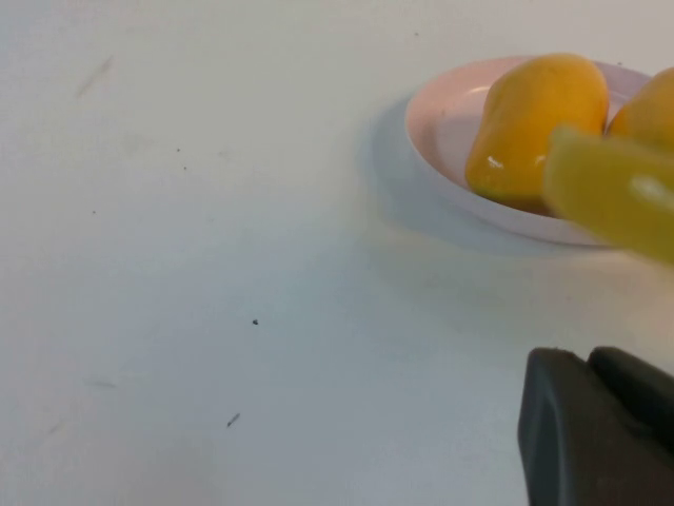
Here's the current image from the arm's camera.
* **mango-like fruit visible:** Yes
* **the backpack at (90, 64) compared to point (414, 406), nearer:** No backpack in view
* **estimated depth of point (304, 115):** 16.7 inches
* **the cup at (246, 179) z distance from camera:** No cup visible
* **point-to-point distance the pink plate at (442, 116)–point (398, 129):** 1.2 inches
